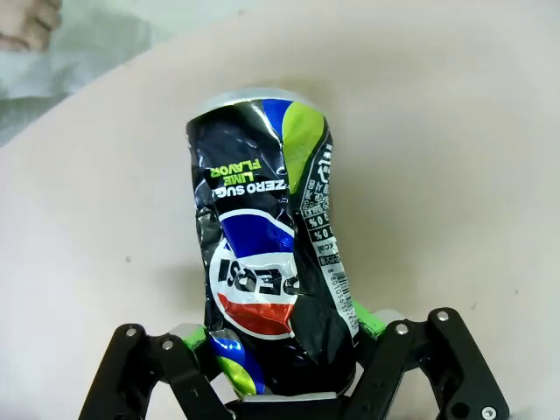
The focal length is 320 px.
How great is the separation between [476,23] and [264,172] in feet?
0.450

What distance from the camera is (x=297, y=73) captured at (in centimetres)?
13.3

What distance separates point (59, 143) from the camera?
0.478ft

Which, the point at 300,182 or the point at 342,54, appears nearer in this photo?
the point at 300,182

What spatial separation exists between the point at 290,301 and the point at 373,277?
7.3 centimetres

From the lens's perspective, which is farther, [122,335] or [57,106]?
[57,106]

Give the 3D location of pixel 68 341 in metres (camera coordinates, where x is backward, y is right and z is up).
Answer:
(-0.181, -0.153, -0.091)

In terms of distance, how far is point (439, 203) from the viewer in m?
0.144

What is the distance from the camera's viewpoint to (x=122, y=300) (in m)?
0.167

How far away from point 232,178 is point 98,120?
0.323 feet

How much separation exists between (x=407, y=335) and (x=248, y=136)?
0.082 m

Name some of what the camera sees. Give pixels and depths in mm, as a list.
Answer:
- dark blue Pepsi can (267, 245): 98 mm

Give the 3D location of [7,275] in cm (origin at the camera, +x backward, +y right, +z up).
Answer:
(-17.2, -20.5, -4.4)

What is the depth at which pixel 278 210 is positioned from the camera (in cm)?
9.7

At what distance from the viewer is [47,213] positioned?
15.7cm

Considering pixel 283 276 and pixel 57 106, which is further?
pixel 57 106

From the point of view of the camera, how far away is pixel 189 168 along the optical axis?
0.479ft

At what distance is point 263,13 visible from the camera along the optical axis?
4.99 inches
